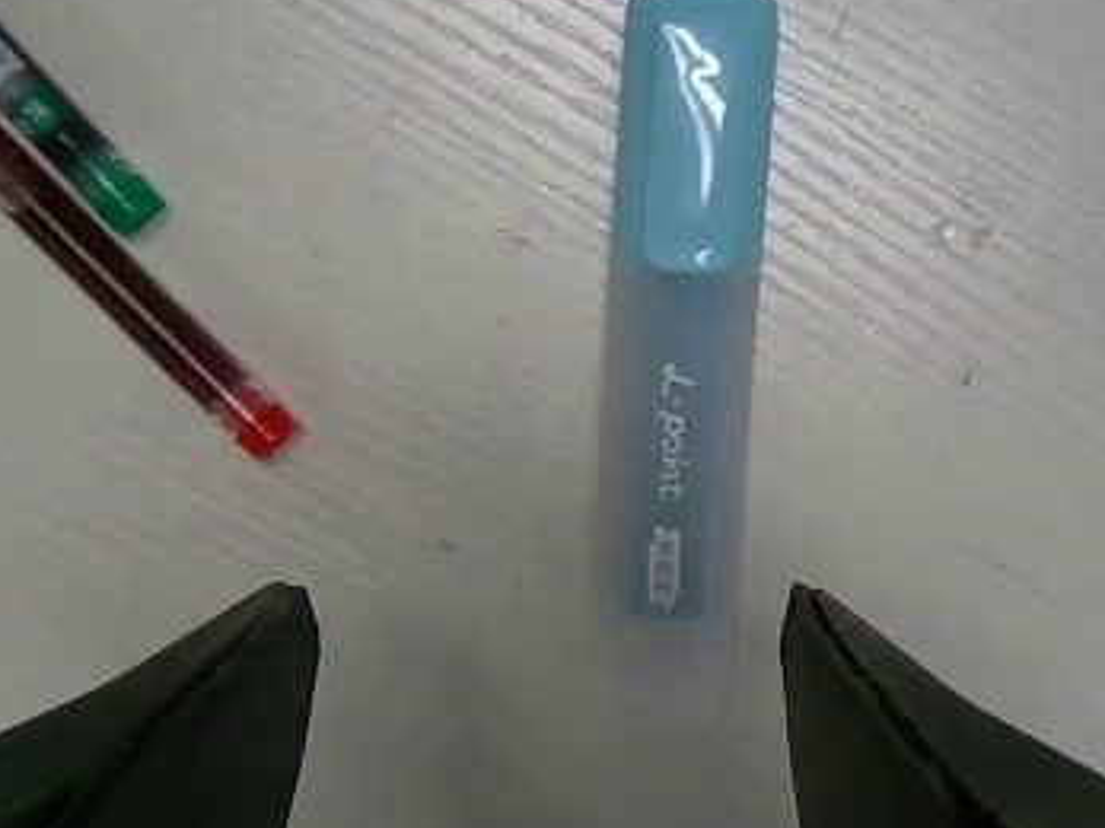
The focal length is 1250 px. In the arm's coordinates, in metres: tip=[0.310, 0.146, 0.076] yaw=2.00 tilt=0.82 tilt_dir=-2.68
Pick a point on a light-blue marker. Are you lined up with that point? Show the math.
Light-blue marker: at (695, 304)
Going straight down, the gripper lands at: (577, 553)
Gap right in the image ≈ 0.020 m
Gap up in the image ≈ 0.041 m
Image right, in the arm's axes = (cos(yaw), sin(yaw)) = (cos(2.00), sin(2.00)) = (-0.416, 0.909)
Image up, in the arm's axes = (-sin(yaw), cos(yaw)) = (-0.909, -0.416)
Move = gap right * image right + gap up * image up = 0.020 * (-0.416, 0.909) + 0.041 * (-0.909, -0.416) = (-0.046, 0.001) m
Target = tip + move = (0.310, 0.146) + (-0.046, 0.001) = (0.264, 0.147) m
Length of the move = sqrt((-0.046)^2 + 0.001^2) = 0.046 m
Lined up (within 0.02 m)? 0.046 >= 0.02, so no
